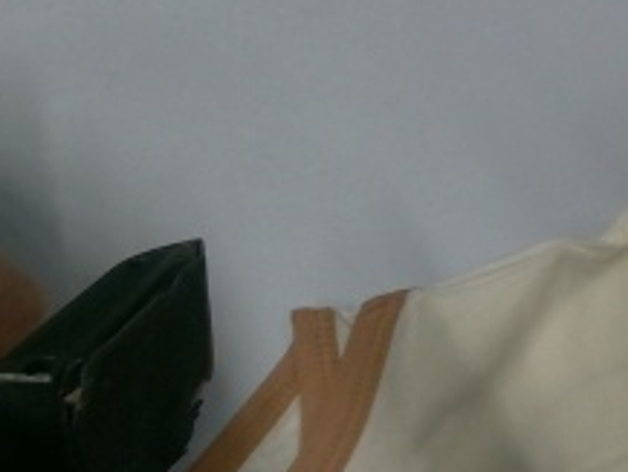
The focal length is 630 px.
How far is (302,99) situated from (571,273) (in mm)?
121

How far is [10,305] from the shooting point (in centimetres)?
19.0

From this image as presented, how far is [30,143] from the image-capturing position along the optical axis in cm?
27.0

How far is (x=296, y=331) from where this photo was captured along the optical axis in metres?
0.187

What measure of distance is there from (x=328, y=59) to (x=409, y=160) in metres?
0.063

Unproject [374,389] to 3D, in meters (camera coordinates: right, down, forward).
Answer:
(0.017, 0.042, 0.170)

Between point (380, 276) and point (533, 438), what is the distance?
0.213 feet

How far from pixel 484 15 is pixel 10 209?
0.194 meters

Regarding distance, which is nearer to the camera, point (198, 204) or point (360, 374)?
point (360, 374)

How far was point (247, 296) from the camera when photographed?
0.200 m

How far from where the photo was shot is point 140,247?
0.224m

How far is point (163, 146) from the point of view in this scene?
0.248 m

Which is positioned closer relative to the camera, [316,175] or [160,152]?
[316,175]

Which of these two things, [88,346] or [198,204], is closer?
[88,346]

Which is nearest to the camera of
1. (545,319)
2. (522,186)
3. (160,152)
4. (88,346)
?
(88,346)

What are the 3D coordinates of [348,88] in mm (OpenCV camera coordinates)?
(14, -55, 237)

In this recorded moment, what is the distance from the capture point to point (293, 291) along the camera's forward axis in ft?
0.645

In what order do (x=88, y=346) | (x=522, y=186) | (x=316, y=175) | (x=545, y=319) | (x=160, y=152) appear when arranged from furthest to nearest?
(x=160, y=152) > (x=316, y=175) > (x=522, y=186) > (x=545, y=319) > (x=88, y=346)

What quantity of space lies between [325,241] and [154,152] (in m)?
0.084

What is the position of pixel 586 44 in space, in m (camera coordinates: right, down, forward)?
(0.098, -0.069, 0.216)

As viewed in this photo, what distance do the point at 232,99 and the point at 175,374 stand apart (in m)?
0.182

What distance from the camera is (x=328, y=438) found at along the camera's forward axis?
0.546ft

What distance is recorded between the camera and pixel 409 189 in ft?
0.669
